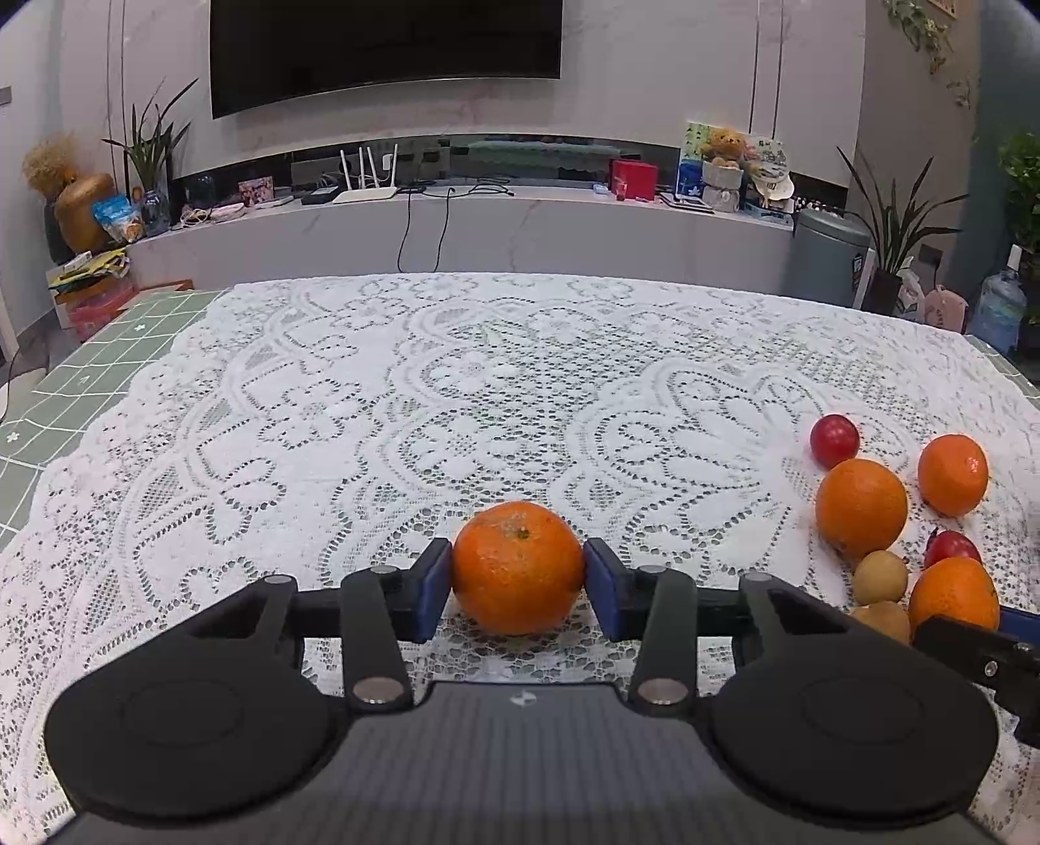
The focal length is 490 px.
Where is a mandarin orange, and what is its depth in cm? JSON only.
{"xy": [519, 553], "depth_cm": 14.4}
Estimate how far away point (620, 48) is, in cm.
120.7
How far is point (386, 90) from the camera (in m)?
1.288
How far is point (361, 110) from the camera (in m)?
1.328
